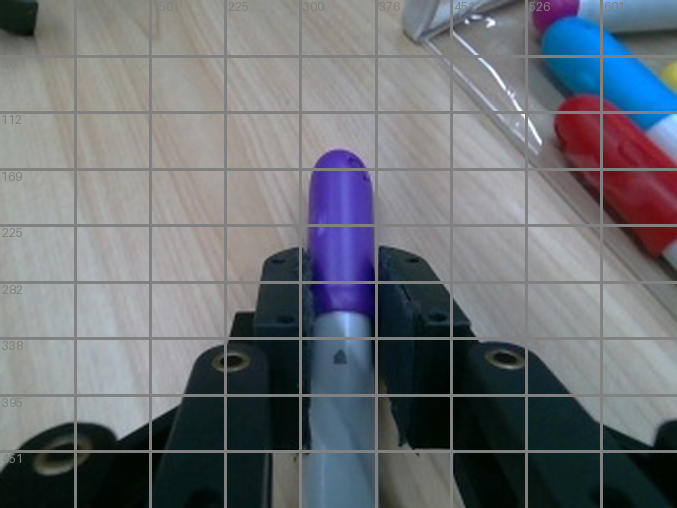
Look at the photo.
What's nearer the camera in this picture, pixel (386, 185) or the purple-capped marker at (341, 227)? the purple-capped marker at (341, 227)
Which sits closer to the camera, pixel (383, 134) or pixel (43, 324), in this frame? pixel (43, 324)
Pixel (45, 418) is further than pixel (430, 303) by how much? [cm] ~2.6 centimeters
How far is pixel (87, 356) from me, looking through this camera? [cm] ~10.7 centimeters
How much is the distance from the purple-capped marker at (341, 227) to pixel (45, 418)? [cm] ~8.0 centimeters
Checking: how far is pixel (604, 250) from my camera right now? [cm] ~12.4 centimeters
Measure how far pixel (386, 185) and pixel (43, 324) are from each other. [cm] ~9.8 centimeters
